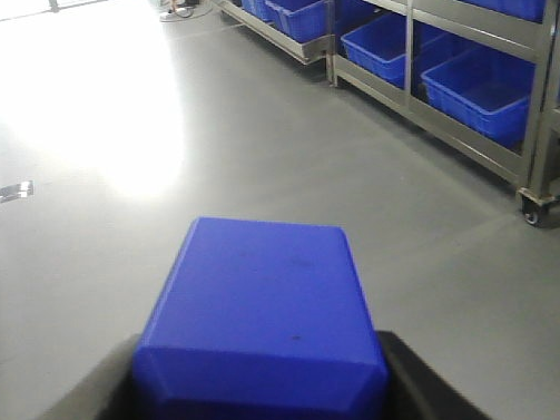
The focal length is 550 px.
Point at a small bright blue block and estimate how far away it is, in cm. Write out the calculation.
Pixel: (258, 324)
Edge pixels: (133, 370), (386, 370)
Size in the image = 386 - 133 = 253 px
Real size ≈ 4.4 cm
Depth = focal length × real size / size in the image = 550 × 4.4 / 253 = 9.6 cm
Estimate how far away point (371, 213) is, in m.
1.865
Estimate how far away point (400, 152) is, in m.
2.155
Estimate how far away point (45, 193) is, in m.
2.294
